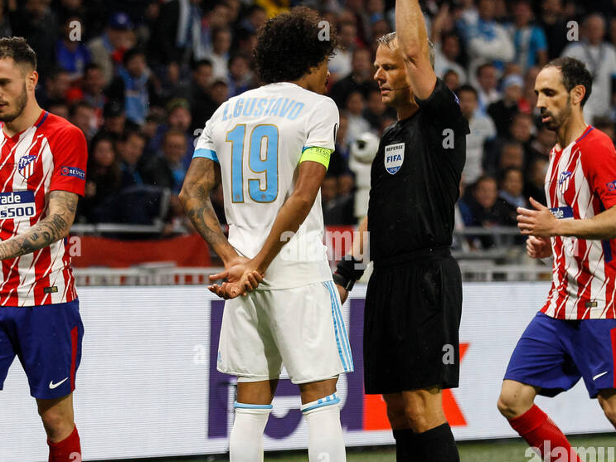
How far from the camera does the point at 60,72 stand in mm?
11979

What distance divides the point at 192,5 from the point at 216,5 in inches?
8.9

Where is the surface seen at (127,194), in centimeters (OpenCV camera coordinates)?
(-138, -28, 1075)

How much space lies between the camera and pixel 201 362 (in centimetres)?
938

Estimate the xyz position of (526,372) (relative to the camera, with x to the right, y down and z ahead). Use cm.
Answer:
(101, 65, 648)

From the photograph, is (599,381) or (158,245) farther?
(158,245)

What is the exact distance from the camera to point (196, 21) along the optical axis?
13375mm

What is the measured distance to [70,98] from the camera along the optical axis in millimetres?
11985

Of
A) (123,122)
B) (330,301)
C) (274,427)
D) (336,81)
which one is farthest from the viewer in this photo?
(336,81)

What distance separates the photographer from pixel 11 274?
5.83 meters

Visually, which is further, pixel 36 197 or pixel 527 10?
pixel 527 10

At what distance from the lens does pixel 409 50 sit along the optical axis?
5.56 m

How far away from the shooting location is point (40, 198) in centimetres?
589

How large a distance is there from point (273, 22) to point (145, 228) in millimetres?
4662

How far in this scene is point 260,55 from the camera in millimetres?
5707

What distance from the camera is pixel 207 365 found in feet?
30.8

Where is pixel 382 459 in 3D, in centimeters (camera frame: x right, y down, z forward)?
(53, 161, 984)

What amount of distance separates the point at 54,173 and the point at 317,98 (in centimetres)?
117

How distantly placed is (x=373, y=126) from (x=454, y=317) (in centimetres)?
738

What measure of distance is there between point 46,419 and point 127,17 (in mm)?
7753

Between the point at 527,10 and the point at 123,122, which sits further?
the point at 527,10

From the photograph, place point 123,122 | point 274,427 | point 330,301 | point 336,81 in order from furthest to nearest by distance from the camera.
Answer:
1. point 336,81
2. point 123,122
3. point 274,427
4. point 330,301

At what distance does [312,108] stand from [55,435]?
5.87 ft
